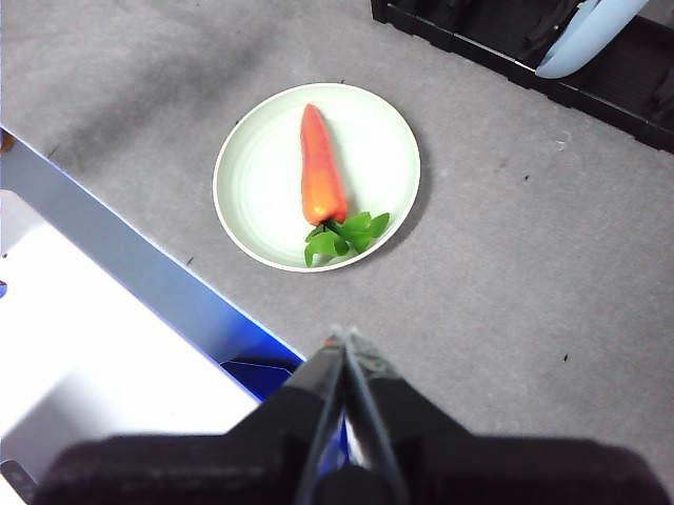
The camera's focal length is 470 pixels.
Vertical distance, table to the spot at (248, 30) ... 0.0 cm
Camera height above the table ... 41.3 cm
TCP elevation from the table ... 27.9 cm
